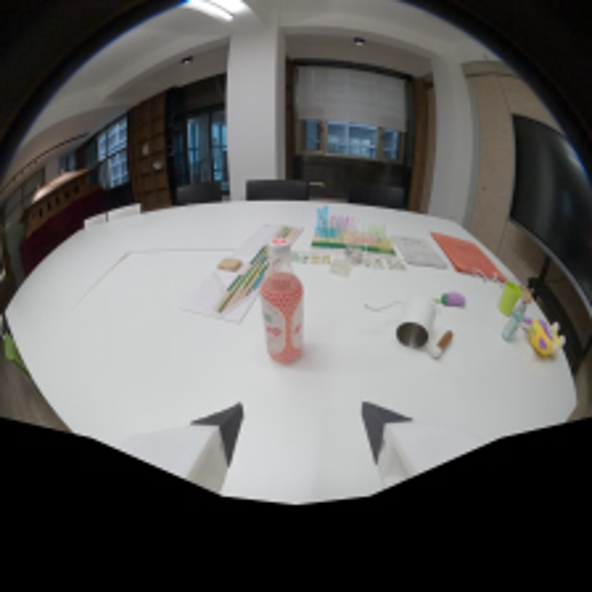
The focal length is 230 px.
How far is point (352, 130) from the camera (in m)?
3.79
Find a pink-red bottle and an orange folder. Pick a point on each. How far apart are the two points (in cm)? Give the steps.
Pink-red bottle: at (281, 292), depth: about 31.8 cm
Orange folder: at (466, 257), depth: about 76.4 cm
Offset across the image: about 75.3 cm
Depth offset = 76.4 - 31.8 = 44.6 cm
Total distance = sqrt(offset across the image^2 + depth offset^2) = sqrt(75.3^2 + 44.6^2) = 87.5 cm
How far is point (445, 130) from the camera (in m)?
2.04
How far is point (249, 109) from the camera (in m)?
2.04
